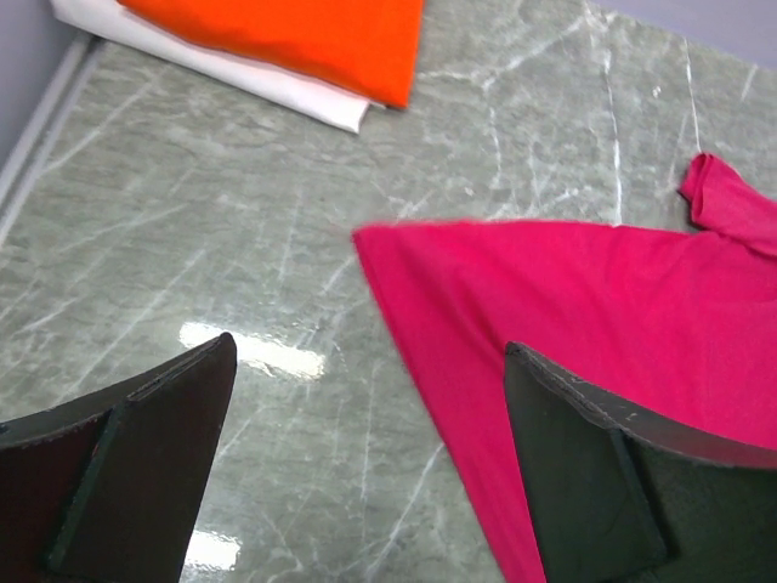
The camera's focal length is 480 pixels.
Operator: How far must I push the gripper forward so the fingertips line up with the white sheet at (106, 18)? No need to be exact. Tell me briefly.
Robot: 321 mm or so.
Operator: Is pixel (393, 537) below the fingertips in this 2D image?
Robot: Yes.
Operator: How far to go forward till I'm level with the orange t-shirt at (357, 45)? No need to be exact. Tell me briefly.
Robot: About 315 mm, forward only.
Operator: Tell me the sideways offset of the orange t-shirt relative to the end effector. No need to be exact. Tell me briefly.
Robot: Looks like 22 mm to the left.
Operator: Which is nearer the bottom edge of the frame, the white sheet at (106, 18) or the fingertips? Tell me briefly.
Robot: The fingertips are nearer the bottom of the frame than the white sheet at (106, 18).
